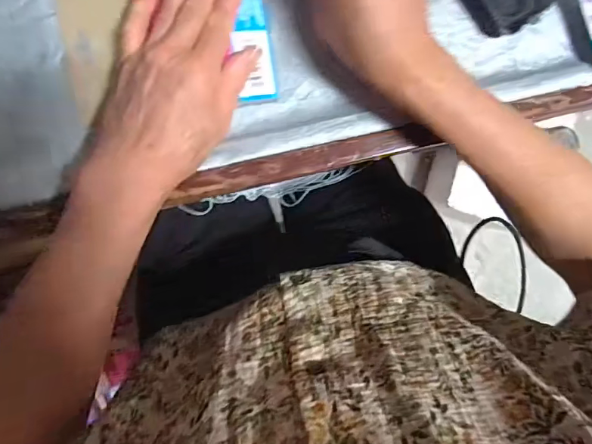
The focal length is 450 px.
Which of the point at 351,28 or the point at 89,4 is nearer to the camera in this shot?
the point at 351,28

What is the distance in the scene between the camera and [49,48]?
13.59 inches

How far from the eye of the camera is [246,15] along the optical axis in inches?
13.59

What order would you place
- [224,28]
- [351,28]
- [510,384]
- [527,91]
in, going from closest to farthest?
[510,384] < [351,28] < [224,28] < [527,91]

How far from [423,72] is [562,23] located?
176 mm

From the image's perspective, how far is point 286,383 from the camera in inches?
11.16

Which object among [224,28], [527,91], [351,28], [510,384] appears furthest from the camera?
[527,91]

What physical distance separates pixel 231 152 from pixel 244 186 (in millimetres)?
28

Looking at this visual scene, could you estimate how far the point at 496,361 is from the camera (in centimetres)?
26.3

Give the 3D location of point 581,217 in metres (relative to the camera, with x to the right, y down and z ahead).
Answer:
(0.203, -0.003, 0.301)

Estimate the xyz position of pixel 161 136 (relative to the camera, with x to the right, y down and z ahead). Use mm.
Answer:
(-88, -57, 303)

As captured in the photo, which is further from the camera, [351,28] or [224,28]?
[224,28]

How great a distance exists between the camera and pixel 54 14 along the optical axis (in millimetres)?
345

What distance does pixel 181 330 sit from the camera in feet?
1.27

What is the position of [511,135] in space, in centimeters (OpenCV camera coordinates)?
(15.1, -6.1, 29.8)

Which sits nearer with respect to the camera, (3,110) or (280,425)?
(280,425)

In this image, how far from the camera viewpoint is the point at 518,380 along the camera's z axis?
24.8cm

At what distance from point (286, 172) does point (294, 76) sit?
8.0 cm

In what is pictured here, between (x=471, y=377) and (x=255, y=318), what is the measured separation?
160mm

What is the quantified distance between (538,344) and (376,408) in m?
0.14

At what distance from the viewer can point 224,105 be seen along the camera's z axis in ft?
1.09

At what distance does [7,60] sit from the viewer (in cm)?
34.1

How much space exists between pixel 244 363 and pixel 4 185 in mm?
224
